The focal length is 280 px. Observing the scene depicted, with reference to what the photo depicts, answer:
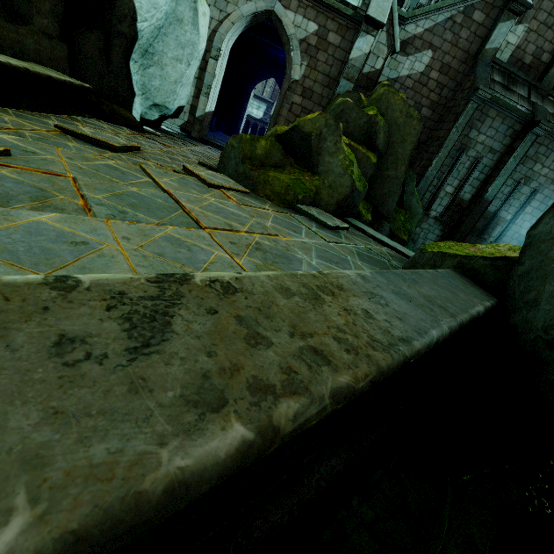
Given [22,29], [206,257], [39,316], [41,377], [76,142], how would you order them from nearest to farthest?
[41,377] < [39,316] < [206,257] < [76,142] < [22,29]

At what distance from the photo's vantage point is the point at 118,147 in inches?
204

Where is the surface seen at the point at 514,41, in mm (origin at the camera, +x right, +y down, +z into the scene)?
(10003, -9919, 11793)

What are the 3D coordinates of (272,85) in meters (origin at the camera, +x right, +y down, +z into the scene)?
(-0.50, -22.31, 32.76)

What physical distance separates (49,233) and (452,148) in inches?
577

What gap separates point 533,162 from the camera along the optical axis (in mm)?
12928

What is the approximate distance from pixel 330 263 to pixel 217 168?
15.3 ft

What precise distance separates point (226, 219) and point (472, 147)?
13894mm

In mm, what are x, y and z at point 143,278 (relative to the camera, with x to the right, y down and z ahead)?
(-466, 7, 984)

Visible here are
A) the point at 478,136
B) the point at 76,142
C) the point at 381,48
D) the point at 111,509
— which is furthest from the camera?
the point at 478,136

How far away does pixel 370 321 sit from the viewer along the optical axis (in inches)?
55.1

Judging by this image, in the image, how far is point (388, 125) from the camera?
9.44 metres

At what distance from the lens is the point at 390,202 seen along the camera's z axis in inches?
384

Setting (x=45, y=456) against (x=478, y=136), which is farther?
(x=478, y=136)

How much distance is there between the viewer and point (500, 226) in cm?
1423

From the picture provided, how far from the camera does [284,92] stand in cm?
1136

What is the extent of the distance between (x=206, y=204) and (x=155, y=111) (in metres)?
7.26

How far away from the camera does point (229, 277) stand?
1.23m

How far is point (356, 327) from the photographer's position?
4.21ft

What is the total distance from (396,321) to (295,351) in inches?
32.0

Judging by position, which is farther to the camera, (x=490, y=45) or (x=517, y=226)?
(x=517, y=226)

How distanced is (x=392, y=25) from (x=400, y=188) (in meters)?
6.92

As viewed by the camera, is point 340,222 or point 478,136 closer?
point 340,222
